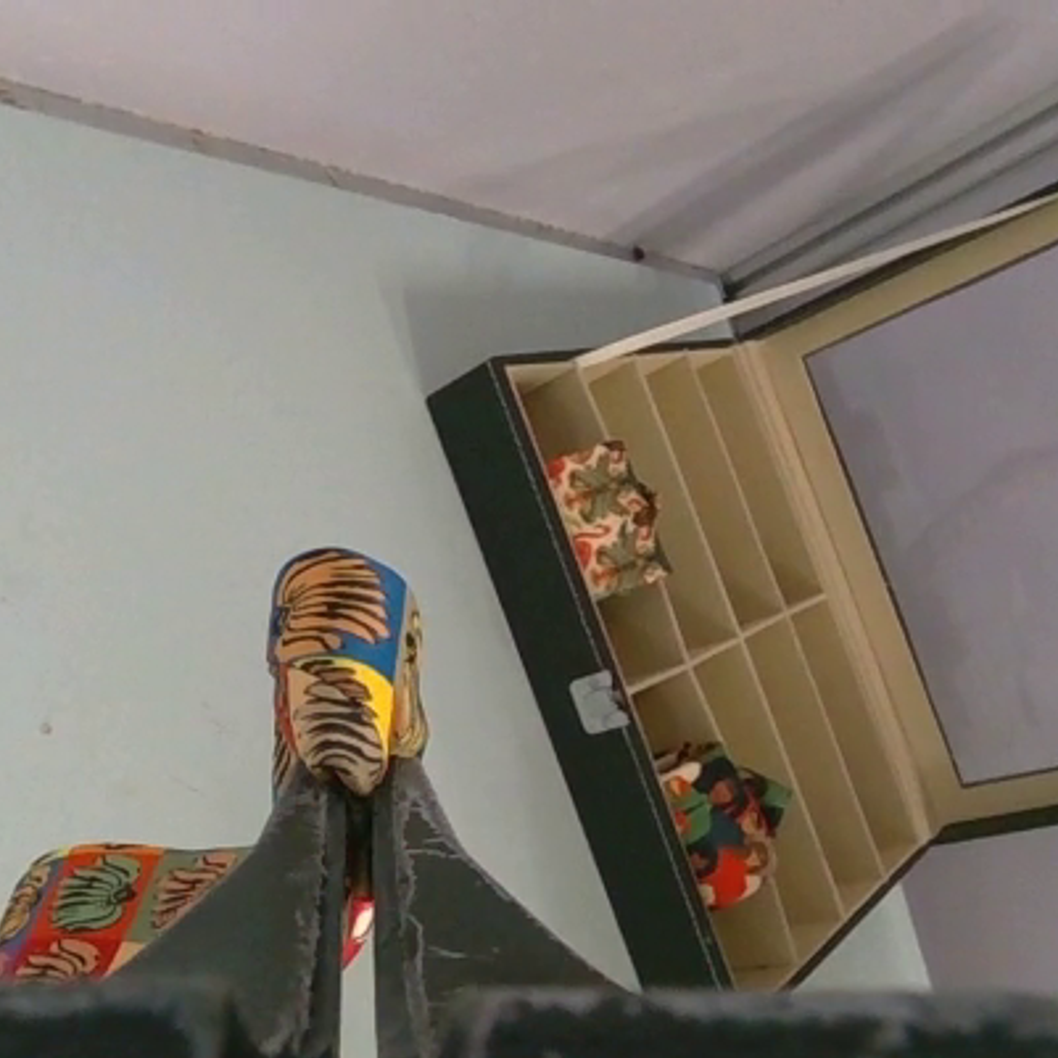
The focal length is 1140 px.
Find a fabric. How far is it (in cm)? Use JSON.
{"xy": [602, 499], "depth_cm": 52.8}
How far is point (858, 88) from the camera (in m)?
0.643
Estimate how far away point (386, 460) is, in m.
0.532
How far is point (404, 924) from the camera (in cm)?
8.7
